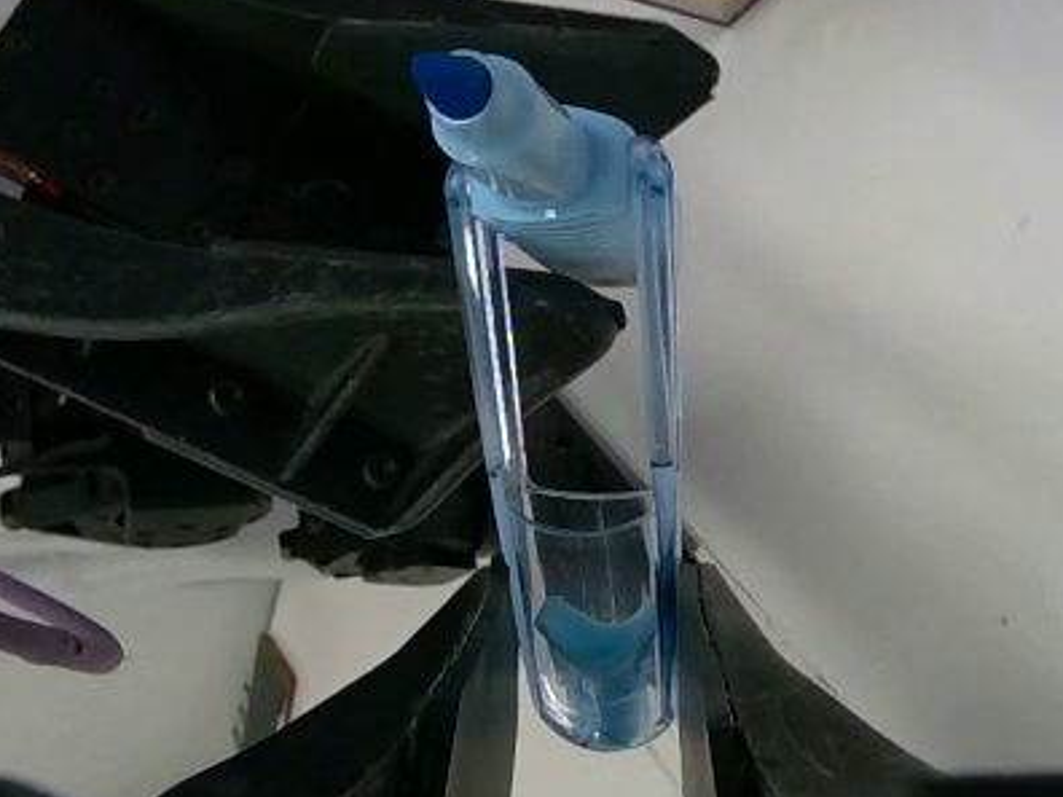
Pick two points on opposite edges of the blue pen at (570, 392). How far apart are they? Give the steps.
True size ≈ 2.6 cm
Opposite edges: (478, 409), (676, 373)
Size in pixels = √((676 - 478)² + (409 - 373)²) = 201 px
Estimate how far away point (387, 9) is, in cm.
17.8
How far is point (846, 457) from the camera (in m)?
0.413
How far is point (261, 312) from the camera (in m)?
0.159
